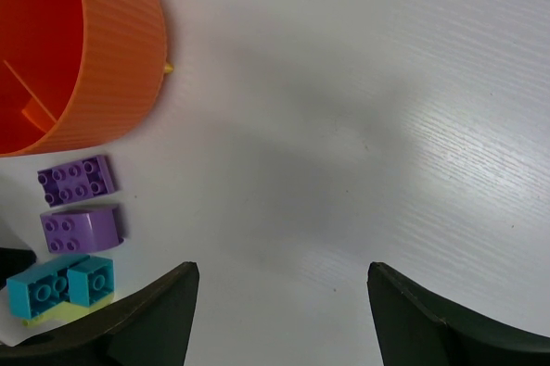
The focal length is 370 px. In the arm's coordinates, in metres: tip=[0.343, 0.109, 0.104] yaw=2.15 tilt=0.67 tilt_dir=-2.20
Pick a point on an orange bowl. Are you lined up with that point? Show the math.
Orange bowl: pixel (95, 74)
Spot straight below the gripper: (327, 209)
Error right in the picture ~ -0.109 m
Error up in the picture ~ 0.085 m
Picture right, in the arm's axes = (cos(yaw), sin(yaw)) = (cos(2.15), sin(2.15)) = (-0.547, 0.837)
Picture up, in the arm's axes = (-sin(yaw), cos(yaw)) = (-0.837, -0.547)
Move = error right * picture right + error up * picture up = -0.109 * (-0.547, 0.837) + 0.085 * (-0.837, -0.547) = (-0.012, -0.138) m
Goal = tip + move = (0.343, 0.109) + (-0.012, -0.138) = (0.331, -0.029) m
Length of the move = sqrt((-0.012)**2 + (-0.138)**2) = 0.139 m
Lined up (within 0.02 m)? 0.139 >= 0.02, so no
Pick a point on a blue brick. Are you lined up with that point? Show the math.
Blue brick: pixel (91, 283)
Spot straight below the gripper: (327, 209)
Error right in the picture ~ -0.193 m
Error up in the picture ~ -0.069 m
Picture right, in the arm's axes = (cos(yaw), sin(yaw)) = (cos(2.15), sin(2.15)) = (-0.547, 0.837)
Picture up, in the arm's axes = (-sin(yaw), cos(yaw)) = (-0.837, -0.547)
Move = error right * picture right + error up * picture up = -0.193 * (-0.547, 0.837) + (-0.069) * (-0.837, -0.547) = (0.163, -0.124) m
Goal = tip + move = (0.343, 0.109) + (0.163, -0.124) = (0.506, -0.015) m
Length of the move = sqrt(0.163**2 + (-0.124)**2) = 0.205 m
Lined up (within 0.02 m)? 0.205 >= 0.02, so no
